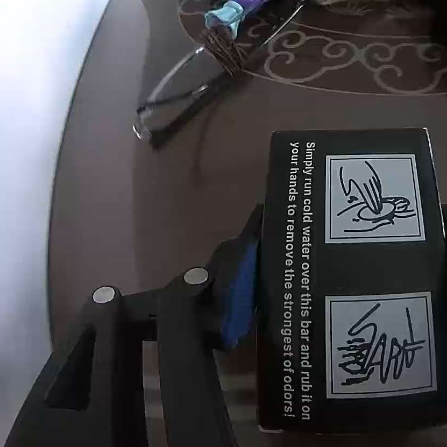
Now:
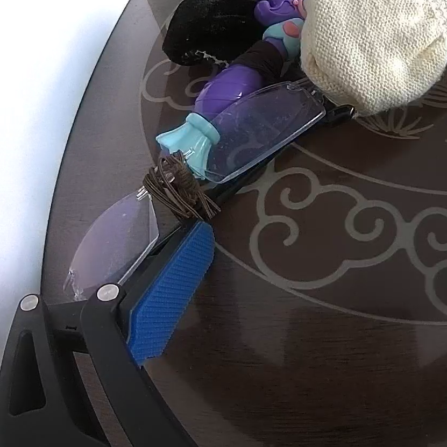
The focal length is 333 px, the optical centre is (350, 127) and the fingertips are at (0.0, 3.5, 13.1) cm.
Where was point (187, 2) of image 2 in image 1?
out of view
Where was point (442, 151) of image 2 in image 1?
[381, 20]
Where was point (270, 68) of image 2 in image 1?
out of view
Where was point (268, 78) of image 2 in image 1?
out of view
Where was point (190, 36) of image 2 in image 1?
out of view
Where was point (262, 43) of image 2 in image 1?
out of view
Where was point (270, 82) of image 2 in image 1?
out of view
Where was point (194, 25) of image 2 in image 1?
out of view
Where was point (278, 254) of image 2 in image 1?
[282, 68]
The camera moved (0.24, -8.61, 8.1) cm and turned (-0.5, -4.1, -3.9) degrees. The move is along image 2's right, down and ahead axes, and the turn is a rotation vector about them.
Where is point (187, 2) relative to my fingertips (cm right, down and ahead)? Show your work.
Match in image 1: out of view, so can't triangulate
Depth: about 15.2 cm
Right of the camera: about -8.6 cm
Down from the camera: about -6.6 cm
Offset = (right, down, depth) - fingertips = (-8.6, -6.6, 15.2) - (0.0, 3.5, 13.1) = (-8.6, -10.1, 2.1) cm
Between the fingers? no
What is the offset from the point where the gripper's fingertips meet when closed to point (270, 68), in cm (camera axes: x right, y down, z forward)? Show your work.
Match in image 1: out of view, so can't triangulate
Depth: about 14.1 cm
Right of the camera: about -3.5 cm
Down from the camera: about -2.6 cm
Offset = (right, down, depth) - fingertips = (-3.5, -2.6, 14.1) - (0.0, 3.5, 13.1) = (-3.5, -6.1, 1.0) cm
Between the fingers? no
